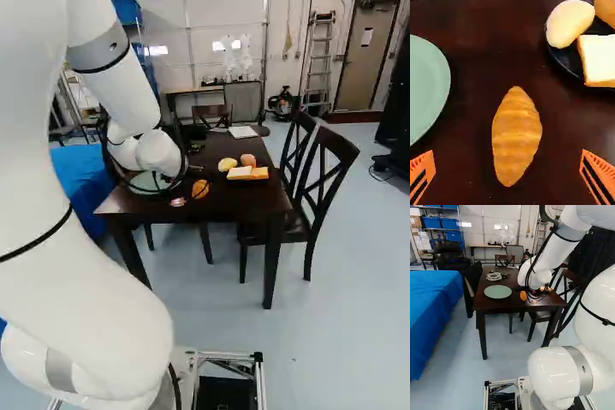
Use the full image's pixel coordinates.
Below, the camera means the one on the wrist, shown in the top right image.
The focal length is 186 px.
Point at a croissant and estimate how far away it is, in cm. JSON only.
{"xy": [516, 136], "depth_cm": 22.7}
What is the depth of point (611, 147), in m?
0.26
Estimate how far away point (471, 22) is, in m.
0.39
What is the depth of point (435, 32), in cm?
37.7
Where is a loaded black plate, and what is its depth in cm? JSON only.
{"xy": [564, 57], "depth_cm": 33.1}
